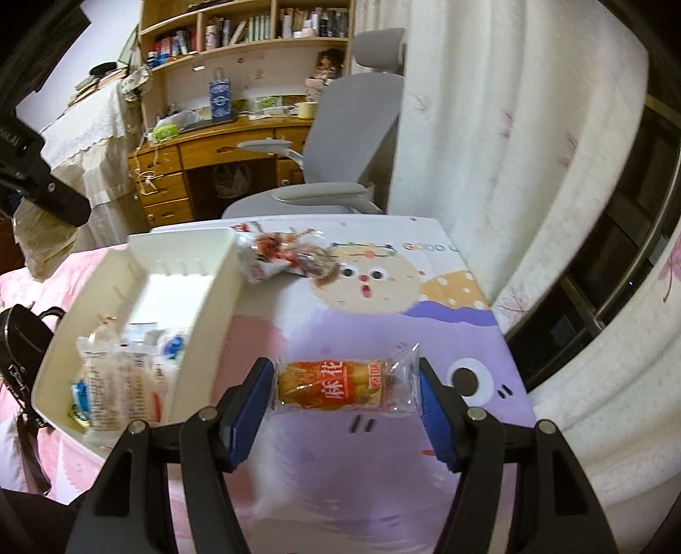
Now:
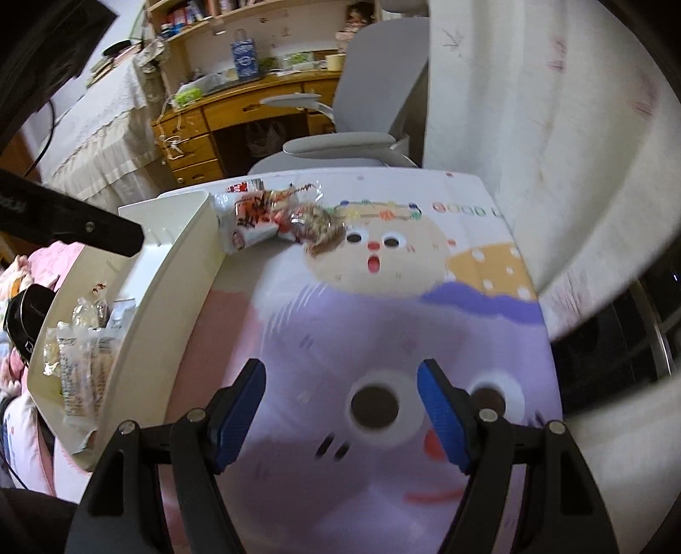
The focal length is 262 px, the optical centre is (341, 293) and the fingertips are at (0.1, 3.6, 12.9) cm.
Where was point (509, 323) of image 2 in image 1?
[472, 326]
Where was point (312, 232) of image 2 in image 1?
[319, 268]
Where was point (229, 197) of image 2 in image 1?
[245, 236]
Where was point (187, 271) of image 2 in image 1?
[222, 295]
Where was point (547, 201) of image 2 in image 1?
[493, 237]
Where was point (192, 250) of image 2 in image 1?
[225, 280]
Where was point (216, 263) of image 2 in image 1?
[236, 292]
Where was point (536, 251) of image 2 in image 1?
[486, 274]
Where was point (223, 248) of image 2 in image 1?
[246, 279]
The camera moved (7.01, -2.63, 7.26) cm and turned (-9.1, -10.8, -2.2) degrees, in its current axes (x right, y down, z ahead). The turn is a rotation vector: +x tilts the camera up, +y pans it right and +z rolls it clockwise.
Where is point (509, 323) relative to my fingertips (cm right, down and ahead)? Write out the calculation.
In image 1: (472, 326)
Lens distortion: noticeable, but triangulation still works here
Without the rotation = (472, 326) rotated by (9.1, 10.8, 2.2) degrees = (539, 292)
Disparity in y = 292 - 323 = -31 px
Pixels from centre = 292 - 293 = -1 px
Depth = (focal length * move down - pixels from centre * move ahead) / disparity = (262 * (-2.63) - (-1) * 7.26) / (-31) = (-689.06 - (-7.26)) / (-31) = -681.8 / (-31) = 22.0 cm
Right of the camera ~ 16.7 cm
Down from the camera ~ 2.9 cm
Offset = (right, down, depth) - fingertips = (16.7, 2.9, 22.0) - (0.1, 3.6, 12.9) = (16.6, -0.7, 9.1) cm
Would closing now pinch that exact spot? no
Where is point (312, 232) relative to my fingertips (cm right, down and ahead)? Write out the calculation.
In image 1: (319, 268)
Lens distortion: small
Without the rotation = (319, 268) rotated by (9.1, 10.8, 2.2) degrees = (371, 225)
Disparity in x = 371 - 312 = 59 px
Pixels from centre = 371 - 341 = 30 px
Depth = (focal length * move right - pixels from centre * move ahead) / disparity = (262 * 7.01 - 30 * 7.26) / 59 = (1836.62 - 217.8) / 59 = 1618.82 / 59 = 27.4 cm
Right of the camera = (x - centre x) * depth / focal length = (312 - 341) * 27.4 / 262 = -3.0 cm
Down from the camera = (y - centre y) * depth / focal length = (232 - 293) * 27.4 / 262 = -6.4 cm
Offset = (right, down, depth) - fingertips = (-3.0, -6.4, 27.4) - (0.1, 3.6, 12.9) = (-3.1, -10.0, 14.5) cm
Would closing now pinch that exact spot? no
